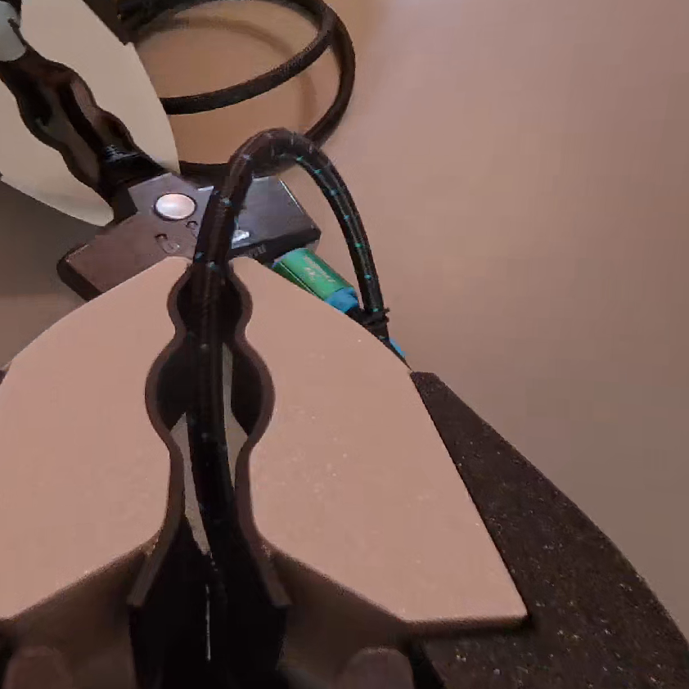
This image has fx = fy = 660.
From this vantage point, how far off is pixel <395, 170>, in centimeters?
around 31.2 cm
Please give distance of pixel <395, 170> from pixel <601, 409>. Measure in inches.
around 5.2 in
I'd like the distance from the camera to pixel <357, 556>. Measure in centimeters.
around 7.3 cm
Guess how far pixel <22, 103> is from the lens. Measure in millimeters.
around 232 mm
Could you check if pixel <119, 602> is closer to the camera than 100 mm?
yes
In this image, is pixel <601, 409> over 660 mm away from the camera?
no
